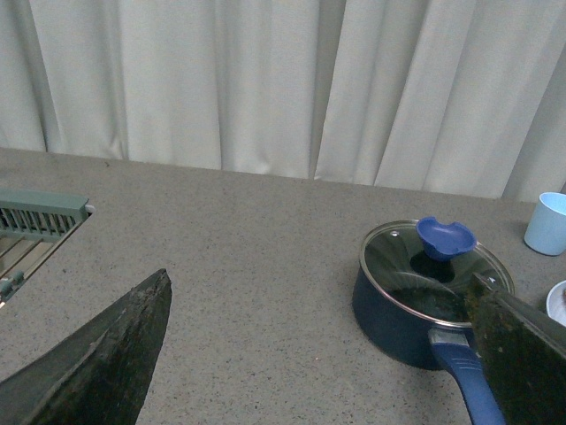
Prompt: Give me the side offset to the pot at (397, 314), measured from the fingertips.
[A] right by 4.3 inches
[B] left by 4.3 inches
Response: A

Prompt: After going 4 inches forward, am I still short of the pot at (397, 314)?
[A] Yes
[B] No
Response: A

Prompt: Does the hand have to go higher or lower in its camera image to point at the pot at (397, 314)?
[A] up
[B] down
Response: B

